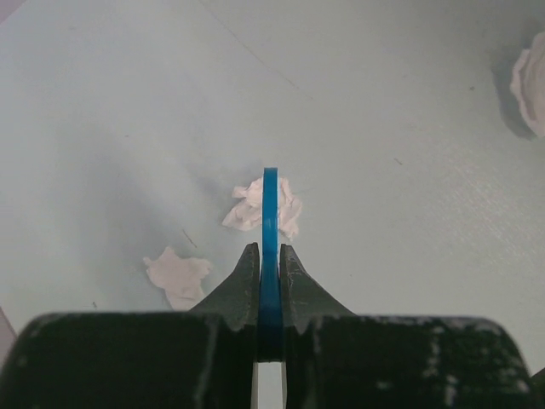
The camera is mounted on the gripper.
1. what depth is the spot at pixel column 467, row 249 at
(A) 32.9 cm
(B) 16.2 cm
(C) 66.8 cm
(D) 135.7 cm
(A)
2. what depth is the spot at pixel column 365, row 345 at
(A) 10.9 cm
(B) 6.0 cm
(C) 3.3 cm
(C)
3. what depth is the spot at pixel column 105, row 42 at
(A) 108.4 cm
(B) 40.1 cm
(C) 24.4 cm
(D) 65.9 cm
(B)
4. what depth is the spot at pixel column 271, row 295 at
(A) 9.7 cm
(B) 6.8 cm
(A)
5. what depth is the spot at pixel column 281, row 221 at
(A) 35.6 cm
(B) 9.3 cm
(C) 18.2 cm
(A)
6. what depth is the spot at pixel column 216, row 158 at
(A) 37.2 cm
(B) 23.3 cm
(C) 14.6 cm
(A)
